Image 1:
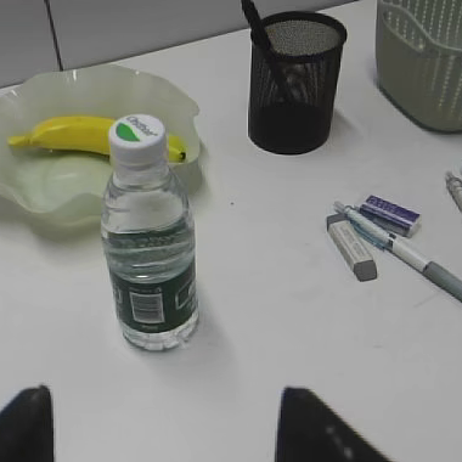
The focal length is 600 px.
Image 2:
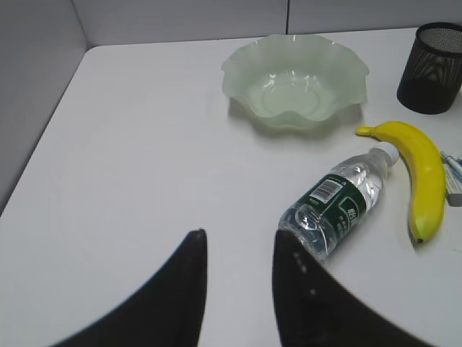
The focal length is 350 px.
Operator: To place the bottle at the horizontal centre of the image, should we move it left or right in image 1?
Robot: right
